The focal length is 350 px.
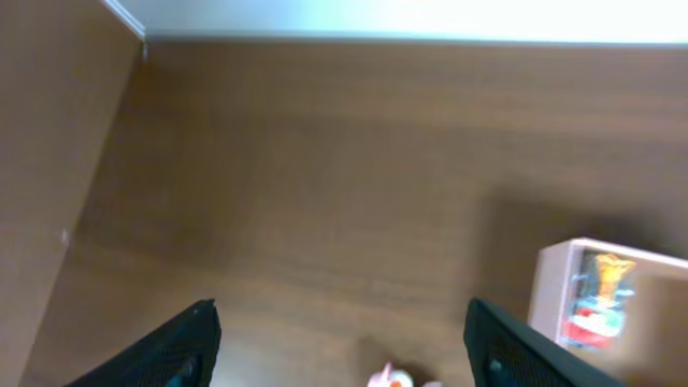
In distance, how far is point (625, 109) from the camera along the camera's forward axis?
18.26 inches

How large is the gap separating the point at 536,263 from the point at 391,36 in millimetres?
407

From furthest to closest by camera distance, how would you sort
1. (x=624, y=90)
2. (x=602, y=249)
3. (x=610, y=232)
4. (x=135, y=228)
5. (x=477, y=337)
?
(x=135, y=228), (x=624, y=90), (x=610, y=232), (x=602, y=249), (x=477, y=337)

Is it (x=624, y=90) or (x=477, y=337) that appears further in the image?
(x=624, y=90)

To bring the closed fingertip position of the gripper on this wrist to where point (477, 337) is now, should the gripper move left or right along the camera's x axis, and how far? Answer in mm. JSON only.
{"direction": "right", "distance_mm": 36}

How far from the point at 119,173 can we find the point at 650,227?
809 millimetres

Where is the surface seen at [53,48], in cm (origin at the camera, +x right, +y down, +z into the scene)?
(-46.7, -23.3, 55.3)

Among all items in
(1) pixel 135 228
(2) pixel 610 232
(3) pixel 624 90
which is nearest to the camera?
(2) pixel 610 232

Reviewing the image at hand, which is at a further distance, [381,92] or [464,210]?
[381,92]

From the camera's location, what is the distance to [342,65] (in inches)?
22.72

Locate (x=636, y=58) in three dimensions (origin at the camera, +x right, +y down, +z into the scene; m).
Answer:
(0.403, -0.188, 0.477)

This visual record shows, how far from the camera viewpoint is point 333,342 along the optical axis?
0.472m

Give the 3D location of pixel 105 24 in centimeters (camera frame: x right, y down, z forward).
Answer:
(-43.3, -30.8, 62.5)

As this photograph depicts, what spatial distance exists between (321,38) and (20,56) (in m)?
0.455

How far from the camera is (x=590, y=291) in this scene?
1.173ft

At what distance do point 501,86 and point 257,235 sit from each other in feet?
1.399

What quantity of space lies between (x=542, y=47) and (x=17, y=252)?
0.868 m

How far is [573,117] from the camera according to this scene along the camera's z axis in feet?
1.560

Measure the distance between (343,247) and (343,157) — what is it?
137mm

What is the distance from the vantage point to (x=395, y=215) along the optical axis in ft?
1.628

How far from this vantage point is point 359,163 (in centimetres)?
52.7

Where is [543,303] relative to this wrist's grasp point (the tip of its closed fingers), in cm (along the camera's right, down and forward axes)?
(23.1, 9.3, 30.6)

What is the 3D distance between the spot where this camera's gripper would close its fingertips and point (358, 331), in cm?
40.3

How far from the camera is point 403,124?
528mm

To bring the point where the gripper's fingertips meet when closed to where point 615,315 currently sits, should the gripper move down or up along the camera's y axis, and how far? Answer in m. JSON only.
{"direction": "down", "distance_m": 0.089}

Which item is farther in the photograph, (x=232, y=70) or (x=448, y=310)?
(x=232, y=70)

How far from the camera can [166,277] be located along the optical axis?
551 millimetres
